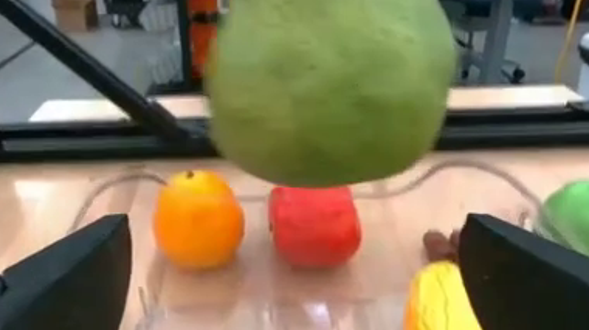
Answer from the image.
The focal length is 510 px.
Question: Relative to the claw's center line in the wrist camera, how far up or down is the pear at (x=327, y=36)?
Answer: 39 mm up

Question: How far away does the pear at (x=327, y=36) sit from the point where this was shot?
Answer: 113 mm

Question: What side-to-side motion aligns the claw with the pear at (x=327, y=36)?
Answer: 8 mm to the right

